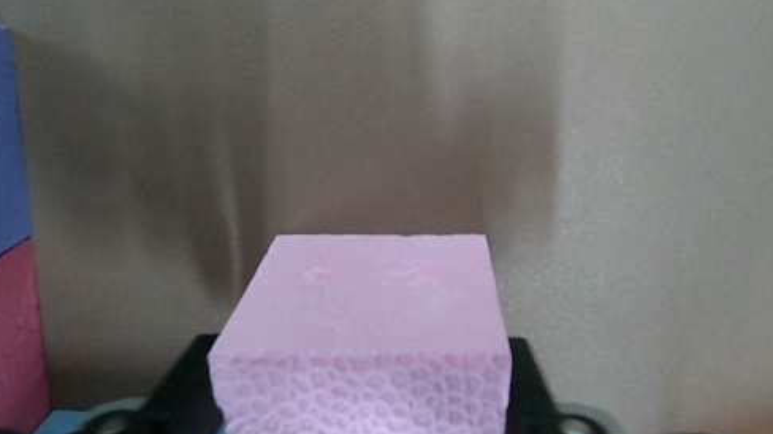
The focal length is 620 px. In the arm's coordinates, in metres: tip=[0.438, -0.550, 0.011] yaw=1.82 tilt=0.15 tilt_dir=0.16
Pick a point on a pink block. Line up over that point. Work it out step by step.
Pink block: pixel (360, 358)
Going straight down, the gripper lands at: (360, 384)
Offset right in the picture: about 0.004 m
Offset up in the picture: about 0.030 m
Picture right, in the arm's axes = (cos(yaw), sin(yaw)) = (cos(1.82), sin(1.82)) = (-0.247, 0.969)
Picture up, in the arm's axes = (-sin(yaw), cos(yaw)) = (-0.969, -0.247)
Move = offset right * picture right + offset up * picture up = 0.004 * (-0.247, 0.969) + 0.030 * (-0.969, -0.247) = (-0.030, -0.004) m
Target = tip + move = (0.438, -0.550) + (-0.030, -0.004) = (0.408, -0.554) m
Length of the move = sqrt((-0.030)^2 + (-0.004)^2) = 0.030 m
Lined up before the move (within 0.02 m)? 0.030 >= 0.02, so no
